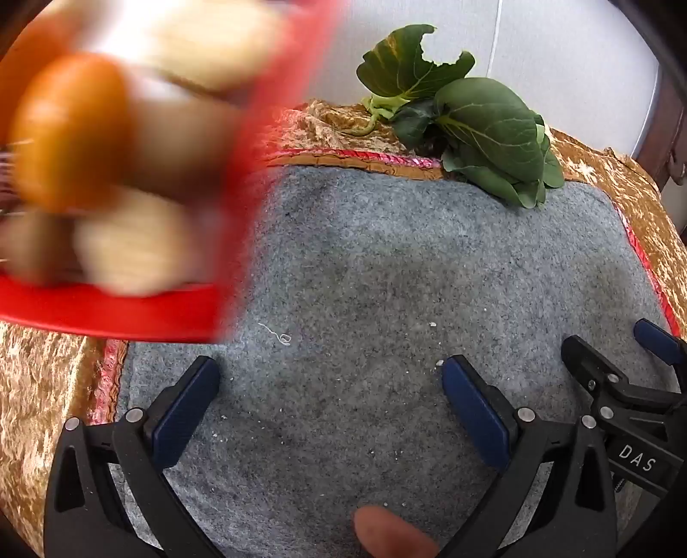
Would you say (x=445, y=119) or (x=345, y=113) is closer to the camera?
(x=445, y=119)

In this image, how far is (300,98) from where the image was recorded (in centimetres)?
23.2

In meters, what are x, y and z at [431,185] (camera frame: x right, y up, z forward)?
(0.061, 0.058, 0.144)

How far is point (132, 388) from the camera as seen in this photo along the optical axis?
8.7 cm

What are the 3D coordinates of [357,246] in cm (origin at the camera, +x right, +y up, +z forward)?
(1.2, 1.6, 12.3)

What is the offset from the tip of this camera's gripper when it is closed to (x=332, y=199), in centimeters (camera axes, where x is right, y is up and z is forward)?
(0.2, 7.8, 0.4)

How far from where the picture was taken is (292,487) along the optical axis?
0.07 meters

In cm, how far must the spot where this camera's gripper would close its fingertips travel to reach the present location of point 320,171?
9.8

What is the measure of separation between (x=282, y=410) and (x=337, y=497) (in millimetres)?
41

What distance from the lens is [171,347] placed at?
0.329 feet

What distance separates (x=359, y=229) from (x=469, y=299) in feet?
0.21

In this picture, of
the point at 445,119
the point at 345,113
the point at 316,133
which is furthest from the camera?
the point at 345,113

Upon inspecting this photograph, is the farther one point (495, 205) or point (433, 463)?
point (495, 205)

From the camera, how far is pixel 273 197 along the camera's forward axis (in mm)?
133

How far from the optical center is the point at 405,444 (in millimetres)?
84

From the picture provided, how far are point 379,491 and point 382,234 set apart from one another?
11.3cm

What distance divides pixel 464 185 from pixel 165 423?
0.19m

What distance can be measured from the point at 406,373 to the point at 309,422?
0.04 meters

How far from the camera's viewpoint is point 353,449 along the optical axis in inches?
3.35

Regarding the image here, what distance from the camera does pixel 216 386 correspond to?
94 mm

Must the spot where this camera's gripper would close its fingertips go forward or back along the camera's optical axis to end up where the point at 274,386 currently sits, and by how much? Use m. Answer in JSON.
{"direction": "back", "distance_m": 0.033}

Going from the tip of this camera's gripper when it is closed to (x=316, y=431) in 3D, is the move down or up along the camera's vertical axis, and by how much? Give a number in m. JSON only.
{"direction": "down", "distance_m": 0.022}

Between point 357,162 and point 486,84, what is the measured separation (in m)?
0.09

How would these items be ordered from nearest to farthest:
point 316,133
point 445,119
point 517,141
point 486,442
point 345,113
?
point 486,442, point 517,141, point 445,119, point 316,133, point 345,113

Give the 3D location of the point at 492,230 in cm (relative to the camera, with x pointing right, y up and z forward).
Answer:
(8.9, 2.8, 12.3)

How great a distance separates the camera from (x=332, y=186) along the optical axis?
139mm

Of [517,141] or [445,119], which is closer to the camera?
[517,141]
